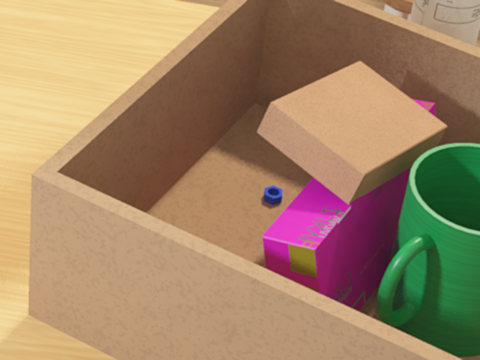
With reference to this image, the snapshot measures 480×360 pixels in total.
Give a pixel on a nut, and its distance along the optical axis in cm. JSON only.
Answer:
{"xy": [274, 192], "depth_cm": 109.4}

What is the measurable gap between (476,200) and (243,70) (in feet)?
0.70

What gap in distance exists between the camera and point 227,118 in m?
1.14

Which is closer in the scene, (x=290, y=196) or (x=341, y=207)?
(x=341, y=207)

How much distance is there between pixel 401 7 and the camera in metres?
2.17

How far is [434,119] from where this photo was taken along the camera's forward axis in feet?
3.36

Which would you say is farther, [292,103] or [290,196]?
[290,196]

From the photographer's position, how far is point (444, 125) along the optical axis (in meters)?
1.02

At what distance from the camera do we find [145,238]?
88.5cm

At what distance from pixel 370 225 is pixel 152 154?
0.525ft

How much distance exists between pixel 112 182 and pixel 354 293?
17.5 centimetres

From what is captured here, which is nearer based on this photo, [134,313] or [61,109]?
[134,313]

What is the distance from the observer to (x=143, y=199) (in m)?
1.05

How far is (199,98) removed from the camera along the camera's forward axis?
42.10 inches

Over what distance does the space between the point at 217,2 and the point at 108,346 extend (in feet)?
6.64

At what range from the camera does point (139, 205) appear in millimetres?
1048

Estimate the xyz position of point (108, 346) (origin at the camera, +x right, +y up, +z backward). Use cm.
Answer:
(-8.4, -10.6, -95.7)

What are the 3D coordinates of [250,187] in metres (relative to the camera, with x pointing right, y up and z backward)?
(0.007, -0.006, -1.100)
